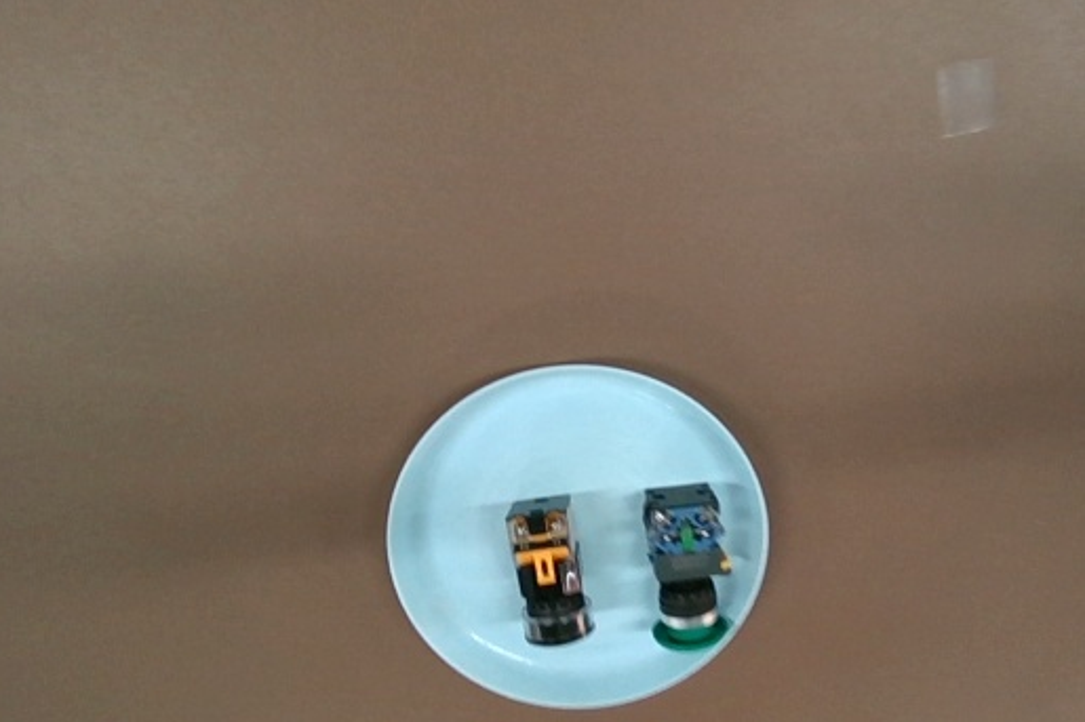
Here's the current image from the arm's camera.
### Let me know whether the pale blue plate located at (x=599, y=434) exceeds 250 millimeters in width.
no

